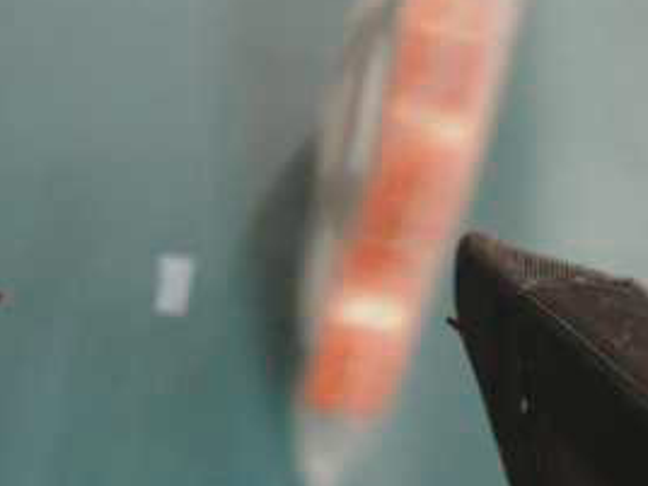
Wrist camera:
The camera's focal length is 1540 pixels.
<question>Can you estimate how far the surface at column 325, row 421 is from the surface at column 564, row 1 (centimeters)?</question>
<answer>~15.8 centimeters</answer>
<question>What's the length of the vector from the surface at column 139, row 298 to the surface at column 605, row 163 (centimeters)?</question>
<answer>~13.1 centimeters</answer>
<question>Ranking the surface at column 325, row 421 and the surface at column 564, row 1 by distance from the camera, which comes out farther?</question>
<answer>the surface at column 564, row 1</answer>
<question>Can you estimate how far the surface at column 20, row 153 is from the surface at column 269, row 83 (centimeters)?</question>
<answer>~7.2 centimeters</answer>
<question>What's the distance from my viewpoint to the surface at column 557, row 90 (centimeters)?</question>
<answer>~43.1 centimeters</answer>
